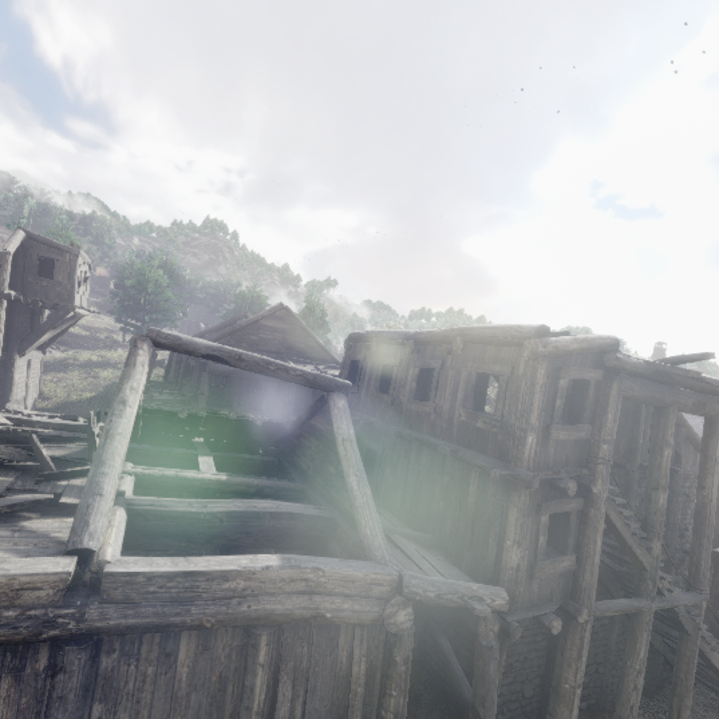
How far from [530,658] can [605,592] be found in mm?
3309

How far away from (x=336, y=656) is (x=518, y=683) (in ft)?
26.8

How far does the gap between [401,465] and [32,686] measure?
8907 millimetres

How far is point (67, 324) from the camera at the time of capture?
22.8 metres

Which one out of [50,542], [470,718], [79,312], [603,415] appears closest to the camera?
[50,542]

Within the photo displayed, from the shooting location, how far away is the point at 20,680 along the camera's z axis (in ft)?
15.6

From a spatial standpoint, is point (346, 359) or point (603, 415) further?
point (346, 359)

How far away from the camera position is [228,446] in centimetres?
1438

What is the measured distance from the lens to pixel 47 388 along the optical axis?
25617 mm

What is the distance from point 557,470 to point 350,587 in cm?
507

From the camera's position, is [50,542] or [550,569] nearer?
[50,542]

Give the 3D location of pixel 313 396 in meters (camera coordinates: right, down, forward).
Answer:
(-2.85, 2.39, 26.04)

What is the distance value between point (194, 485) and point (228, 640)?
447cm

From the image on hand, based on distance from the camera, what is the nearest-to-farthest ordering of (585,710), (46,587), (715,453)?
(46,587) < (715,453) < (585,710)

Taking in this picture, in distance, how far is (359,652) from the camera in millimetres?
6554

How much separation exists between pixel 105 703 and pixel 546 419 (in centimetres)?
866

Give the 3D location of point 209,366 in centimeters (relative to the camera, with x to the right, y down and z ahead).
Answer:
(-745, 40, 2078)

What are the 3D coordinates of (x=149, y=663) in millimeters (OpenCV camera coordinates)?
(-2768, 4008, 5333)

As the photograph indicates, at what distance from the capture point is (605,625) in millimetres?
13267

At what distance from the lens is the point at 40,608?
4826mm

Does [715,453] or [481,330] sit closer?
[481,330]

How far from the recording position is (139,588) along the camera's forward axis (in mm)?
5287

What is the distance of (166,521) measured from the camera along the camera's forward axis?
7465mm
